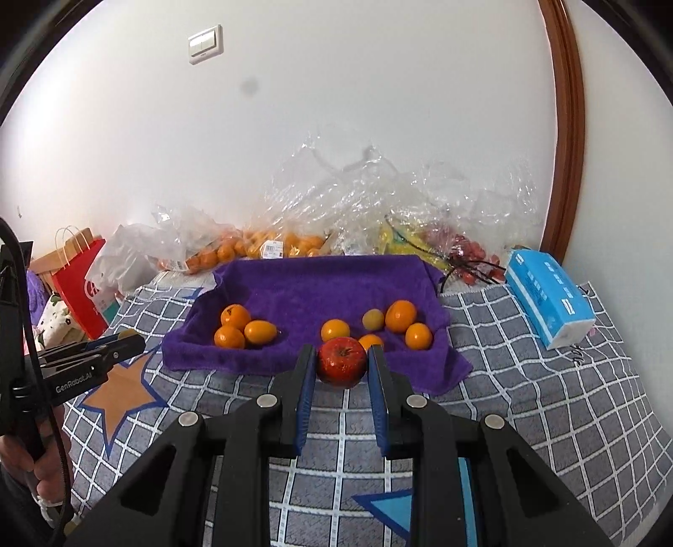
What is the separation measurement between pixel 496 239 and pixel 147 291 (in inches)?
28.49

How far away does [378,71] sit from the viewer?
0.362 meters

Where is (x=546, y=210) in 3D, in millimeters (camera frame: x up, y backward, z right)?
(187, -468, 501)

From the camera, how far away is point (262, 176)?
0.500 m

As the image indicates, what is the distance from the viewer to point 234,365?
0.918ft

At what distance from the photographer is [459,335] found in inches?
12.10

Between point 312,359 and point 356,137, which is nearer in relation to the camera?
point 312,359

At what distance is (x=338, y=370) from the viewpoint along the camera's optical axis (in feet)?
0.340

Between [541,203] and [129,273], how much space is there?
1.049 meters

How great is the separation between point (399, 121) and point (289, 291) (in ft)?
1.250

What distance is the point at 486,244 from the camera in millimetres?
424

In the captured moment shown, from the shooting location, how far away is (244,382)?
0.901 ft

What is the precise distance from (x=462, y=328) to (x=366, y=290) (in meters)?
0.156

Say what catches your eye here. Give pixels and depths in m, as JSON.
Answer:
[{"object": "red apple", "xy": [342, 361], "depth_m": 0.105}]

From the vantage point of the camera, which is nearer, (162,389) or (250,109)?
(162,389)

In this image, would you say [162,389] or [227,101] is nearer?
[162,389]

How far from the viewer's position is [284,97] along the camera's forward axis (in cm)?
40.3

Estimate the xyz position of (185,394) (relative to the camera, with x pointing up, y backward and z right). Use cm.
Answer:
(-13.4, -25.8, -19.4)
